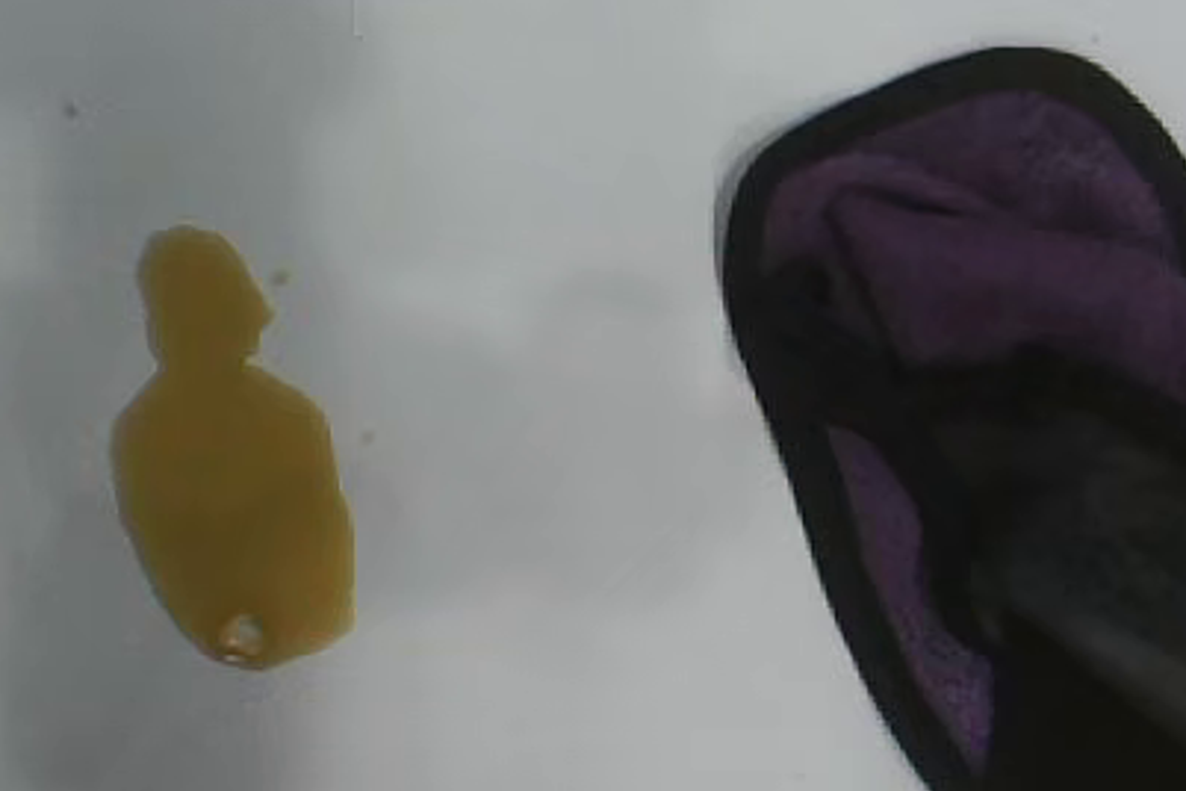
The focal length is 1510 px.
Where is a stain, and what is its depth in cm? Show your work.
Pixel: (237, 517)
Opposite edges: (167, 232), (272, 666)
Apparent size = √((272 - 167)² + (666 - 232)²) = 447 px
Actual size ≈ 8.7 cm
Depth = focal length × actual size / apparent size = 1510 × 8.7 / 447 = 29.4 cm
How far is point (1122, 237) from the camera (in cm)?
24.6
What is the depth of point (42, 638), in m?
0.299
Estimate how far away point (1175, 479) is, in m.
0.232
